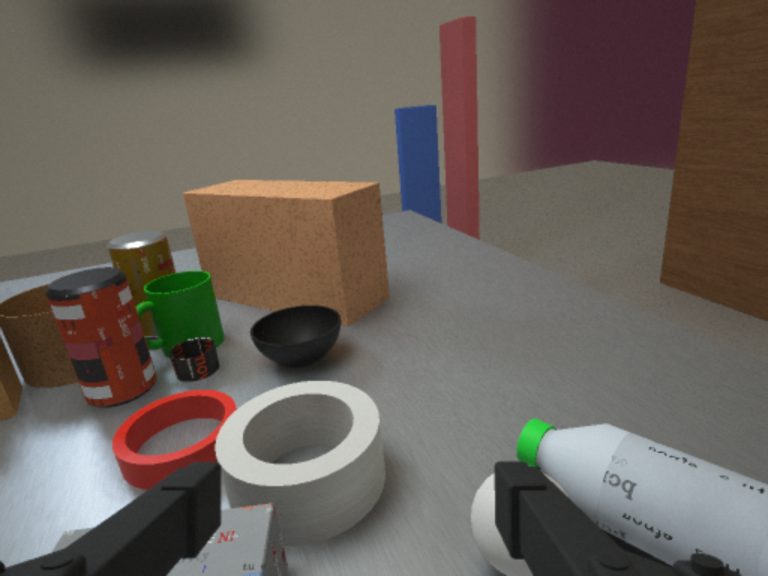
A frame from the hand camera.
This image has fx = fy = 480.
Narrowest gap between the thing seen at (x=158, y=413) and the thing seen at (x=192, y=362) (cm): 5.8cm
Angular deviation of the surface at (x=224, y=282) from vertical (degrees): 0 degrees
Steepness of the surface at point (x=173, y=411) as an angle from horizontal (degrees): 90 degrees
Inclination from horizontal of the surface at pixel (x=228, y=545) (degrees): 0 degrees
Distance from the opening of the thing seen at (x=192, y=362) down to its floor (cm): 2.0cm
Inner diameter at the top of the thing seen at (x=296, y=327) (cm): 9.0cm
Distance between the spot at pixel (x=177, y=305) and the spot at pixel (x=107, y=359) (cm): 9.4cm
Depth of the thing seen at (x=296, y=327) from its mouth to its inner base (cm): 3.5cm
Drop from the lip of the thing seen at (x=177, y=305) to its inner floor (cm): 7.1cm
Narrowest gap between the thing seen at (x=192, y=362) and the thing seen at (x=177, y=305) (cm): 1.1cm
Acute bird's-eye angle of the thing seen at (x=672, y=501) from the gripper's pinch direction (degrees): 44 degrees
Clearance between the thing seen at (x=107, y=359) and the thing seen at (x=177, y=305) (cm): 0.7cm
